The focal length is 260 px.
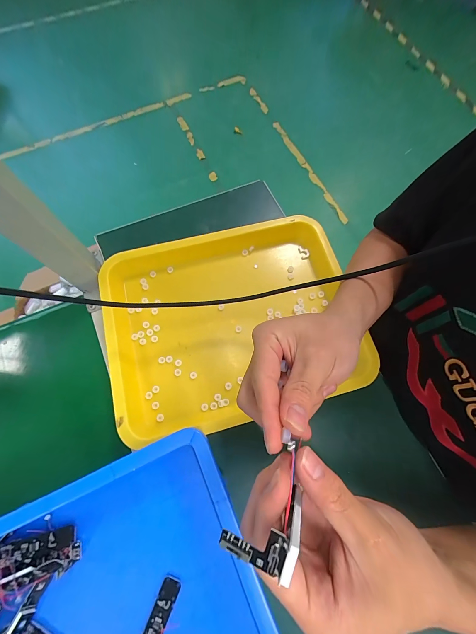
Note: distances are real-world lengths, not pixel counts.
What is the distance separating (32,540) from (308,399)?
1.116 ft

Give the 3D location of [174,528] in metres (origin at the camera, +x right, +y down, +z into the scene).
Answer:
(-0.073, 0.242, 0.293)

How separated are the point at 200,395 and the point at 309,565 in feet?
0.71

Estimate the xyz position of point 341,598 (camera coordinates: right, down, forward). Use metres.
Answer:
(0.050, 0.137, 0.125)

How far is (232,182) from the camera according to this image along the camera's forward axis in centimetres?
160.3

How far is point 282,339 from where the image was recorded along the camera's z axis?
18.6 cm

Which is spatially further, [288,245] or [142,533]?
[288,245]

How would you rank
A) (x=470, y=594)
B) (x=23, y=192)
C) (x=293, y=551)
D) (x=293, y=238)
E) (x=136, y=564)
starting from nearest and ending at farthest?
(x=293, y=551), (x=470, y=594), (x=23, y=192), (x=136, y=564), (x=293, y=238)

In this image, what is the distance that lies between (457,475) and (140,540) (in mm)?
376

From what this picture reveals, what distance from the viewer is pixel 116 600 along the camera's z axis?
272mm

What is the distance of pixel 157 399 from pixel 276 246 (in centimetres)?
28.0

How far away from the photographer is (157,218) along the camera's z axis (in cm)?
42.1

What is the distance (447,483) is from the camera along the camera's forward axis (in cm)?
30.8

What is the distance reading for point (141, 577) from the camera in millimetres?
278

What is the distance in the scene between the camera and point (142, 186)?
1.58 m

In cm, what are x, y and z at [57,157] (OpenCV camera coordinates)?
(-112.7, -99.7, 160.7)

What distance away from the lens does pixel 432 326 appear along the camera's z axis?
26.0cm

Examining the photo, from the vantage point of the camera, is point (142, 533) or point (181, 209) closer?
point (142, 533)

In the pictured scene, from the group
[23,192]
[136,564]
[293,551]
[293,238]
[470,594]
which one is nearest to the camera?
[293,551]

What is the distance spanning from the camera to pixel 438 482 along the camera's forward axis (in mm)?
311

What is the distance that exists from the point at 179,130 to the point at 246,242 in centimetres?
161.2
